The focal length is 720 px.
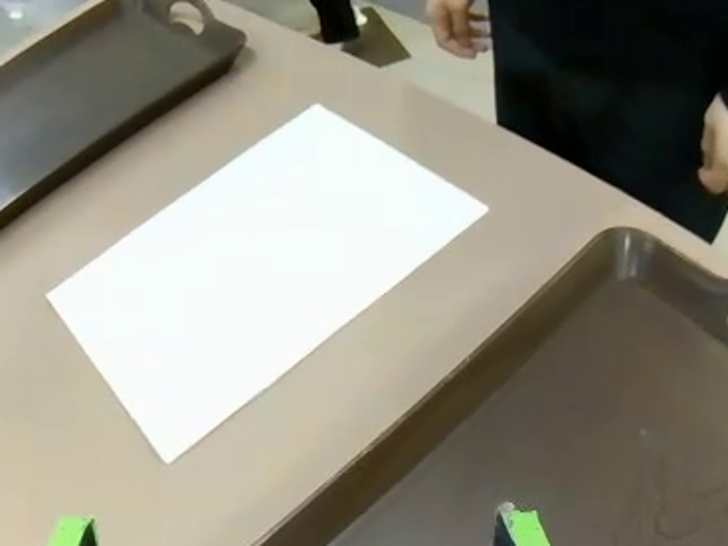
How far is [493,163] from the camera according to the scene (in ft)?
1.869

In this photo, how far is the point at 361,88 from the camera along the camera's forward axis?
0.662 meters

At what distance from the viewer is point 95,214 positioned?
61.5 centimetres

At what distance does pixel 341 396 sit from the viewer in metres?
0.453

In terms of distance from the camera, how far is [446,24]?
0.817 metres

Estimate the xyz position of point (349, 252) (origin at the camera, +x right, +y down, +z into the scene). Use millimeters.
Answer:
(-11, -15, 531)

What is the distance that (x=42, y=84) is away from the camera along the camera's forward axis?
31.05 inches

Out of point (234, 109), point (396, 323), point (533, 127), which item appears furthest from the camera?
point (533, 127)

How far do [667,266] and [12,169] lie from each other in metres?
0.626

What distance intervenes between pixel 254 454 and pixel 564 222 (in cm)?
27.8

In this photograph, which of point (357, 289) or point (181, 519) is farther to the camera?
point (357, 289)

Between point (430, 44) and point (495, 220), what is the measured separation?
1.890m

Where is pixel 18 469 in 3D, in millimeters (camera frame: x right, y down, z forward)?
(-245, 140, 453)

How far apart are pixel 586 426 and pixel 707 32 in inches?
16.65

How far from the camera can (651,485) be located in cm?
37.5

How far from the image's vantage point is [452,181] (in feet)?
1.848

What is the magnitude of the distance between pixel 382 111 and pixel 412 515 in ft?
1.227

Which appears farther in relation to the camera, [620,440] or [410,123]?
[410,123]

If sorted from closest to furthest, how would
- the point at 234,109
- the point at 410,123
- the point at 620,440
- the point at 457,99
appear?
the point at 620,440 < the point at 410,123 < the point at 234,109 < the point at 457,99

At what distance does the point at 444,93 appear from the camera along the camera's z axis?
208.6 centimetres

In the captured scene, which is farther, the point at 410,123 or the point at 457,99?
the point at 457,99

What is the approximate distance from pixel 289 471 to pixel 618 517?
0.198 metres

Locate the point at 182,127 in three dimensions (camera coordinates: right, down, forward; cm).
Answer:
(-17.5, -14.4, 67.3)
